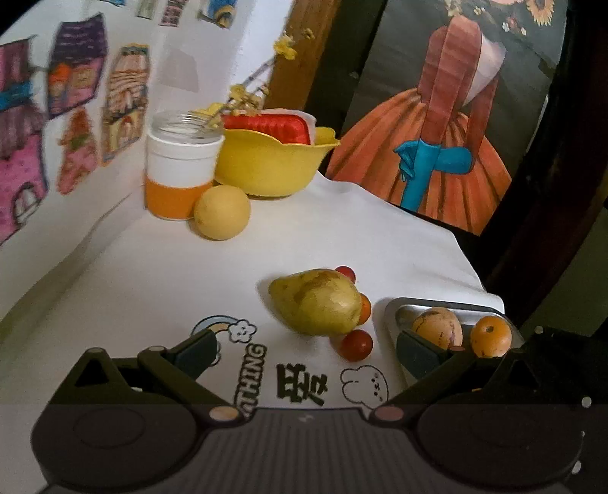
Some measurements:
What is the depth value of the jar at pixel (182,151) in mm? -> Somewhere near 234 millimeters.
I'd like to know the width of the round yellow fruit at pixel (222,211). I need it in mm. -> The round yellow fruit at pixel (222,211): about 57 millimeters.
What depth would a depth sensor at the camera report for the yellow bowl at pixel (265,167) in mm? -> It's roughly 323 millimeters from the lens.
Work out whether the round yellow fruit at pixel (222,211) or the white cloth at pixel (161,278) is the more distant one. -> I think the round yellow fruit.
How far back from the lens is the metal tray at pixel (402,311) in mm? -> 265 millimeters, roughly.
